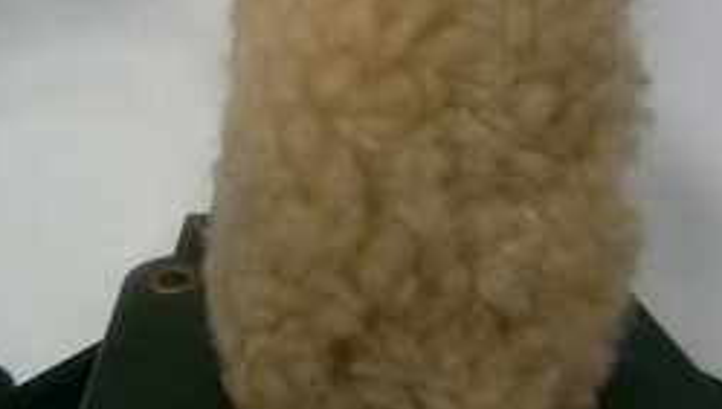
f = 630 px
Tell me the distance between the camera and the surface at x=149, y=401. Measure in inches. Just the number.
2.5
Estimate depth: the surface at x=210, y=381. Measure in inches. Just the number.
2.6
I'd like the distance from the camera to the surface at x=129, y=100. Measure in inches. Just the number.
7.1
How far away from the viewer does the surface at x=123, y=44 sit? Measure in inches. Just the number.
7.4
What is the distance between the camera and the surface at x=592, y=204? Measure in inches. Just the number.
2.5
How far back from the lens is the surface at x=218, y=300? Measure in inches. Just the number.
2.7
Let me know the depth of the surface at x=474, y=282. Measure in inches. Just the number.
2.5
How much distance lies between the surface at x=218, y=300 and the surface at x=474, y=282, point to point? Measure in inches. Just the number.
1.1
